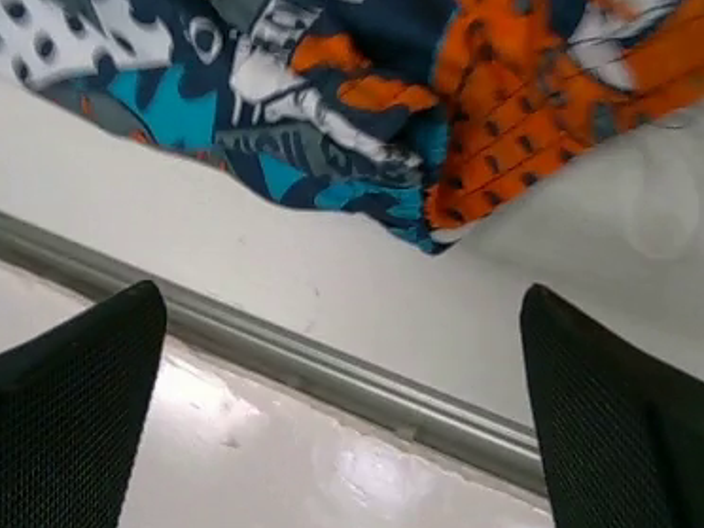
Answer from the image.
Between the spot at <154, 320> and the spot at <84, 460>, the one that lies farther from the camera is the spot at <154, 320>.
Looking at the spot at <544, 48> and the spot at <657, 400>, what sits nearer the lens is the spot at <657, 400>.
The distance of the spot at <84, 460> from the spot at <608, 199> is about seventeen centimetres.
